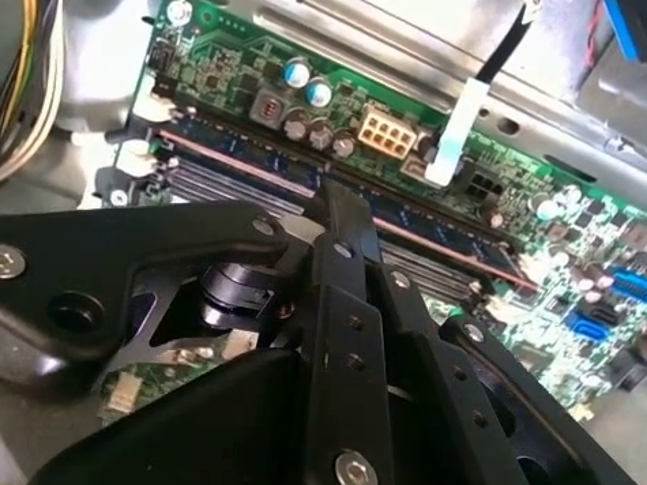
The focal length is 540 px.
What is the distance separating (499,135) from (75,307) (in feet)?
0.573

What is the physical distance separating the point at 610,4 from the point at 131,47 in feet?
0.512

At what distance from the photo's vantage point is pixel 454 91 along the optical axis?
0.198 metres

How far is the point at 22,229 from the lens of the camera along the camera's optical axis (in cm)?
7.7

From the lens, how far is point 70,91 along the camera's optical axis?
194 millimetres

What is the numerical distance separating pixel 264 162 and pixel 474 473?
0.123m

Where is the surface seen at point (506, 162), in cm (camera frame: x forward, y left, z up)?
(20.2, -6.8, 3.0)

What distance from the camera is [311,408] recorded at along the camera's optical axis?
6.9 cm

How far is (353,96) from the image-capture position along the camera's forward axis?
7.39 inches

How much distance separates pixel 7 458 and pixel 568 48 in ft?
0.684

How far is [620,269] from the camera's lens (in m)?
0.223

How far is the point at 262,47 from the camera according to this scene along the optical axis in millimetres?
181

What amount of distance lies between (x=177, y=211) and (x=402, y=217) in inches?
3.90

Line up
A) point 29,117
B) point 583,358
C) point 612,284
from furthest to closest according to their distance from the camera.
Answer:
point 583,358
point 612,284
point 29,117

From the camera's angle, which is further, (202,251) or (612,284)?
(612,284)

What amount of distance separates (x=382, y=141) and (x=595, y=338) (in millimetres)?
133

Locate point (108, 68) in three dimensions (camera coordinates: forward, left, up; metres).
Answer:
(0.191, 0.078, 0.063)

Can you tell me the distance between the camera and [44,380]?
65 millimetres

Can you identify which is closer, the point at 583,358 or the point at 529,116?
the point at 529,116

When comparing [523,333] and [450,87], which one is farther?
[523,333]

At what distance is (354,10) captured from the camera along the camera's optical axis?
0.616ft

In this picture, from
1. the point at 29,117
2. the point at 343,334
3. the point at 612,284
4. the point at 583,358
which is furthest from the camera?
the point at 583,358

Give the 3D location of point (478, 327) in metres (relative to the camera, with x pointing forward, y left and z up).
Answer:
(0.122, -0.035, -0.019)
